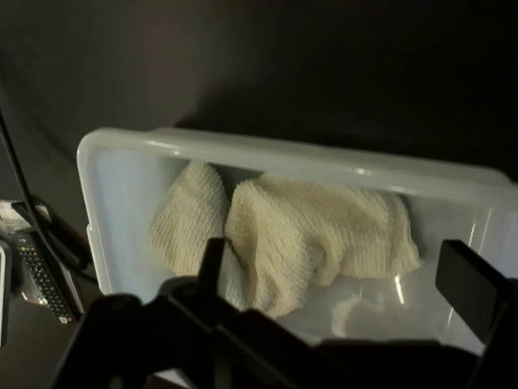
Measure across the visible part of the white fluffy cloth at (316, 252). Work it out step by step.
Real size ≈ 24.2 cm
Edges: (151, 227), (416, 268)
Apparent size = √((416 - 151)² + (268 - 227)²) = 268 px
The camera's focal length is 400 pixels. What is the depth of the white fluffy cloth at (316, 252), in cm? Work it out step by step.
Distance from the camera = focal length × real size / apparent size = 400 × 24.2 / 268 = 36.1 cm
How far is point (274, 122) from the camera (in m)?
0.363
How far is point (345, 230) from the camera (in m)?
0.326
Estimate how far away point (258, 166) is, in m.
0.266
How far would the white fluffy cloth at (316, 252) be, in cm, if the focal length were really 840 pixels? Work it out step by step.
Distance from the camera = focal length × real size / apparent size = 840 × 24.2 / 268 = 75.9 cm
